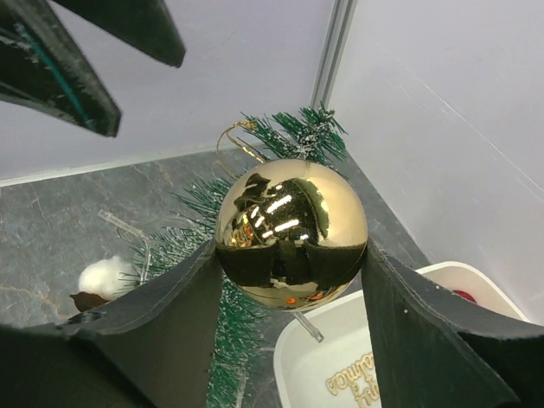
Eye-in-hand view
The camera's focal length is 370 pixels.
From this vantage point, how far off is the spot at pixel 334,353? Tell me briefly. The spot at pixel 334,353 sits about 0.511 m away.
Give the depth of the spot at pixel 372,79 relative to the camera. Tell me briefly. About 0.682 m.
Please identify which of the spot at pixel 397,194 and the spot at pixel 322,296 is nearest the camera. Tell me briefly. The spot at pixel 322,296 is closer.
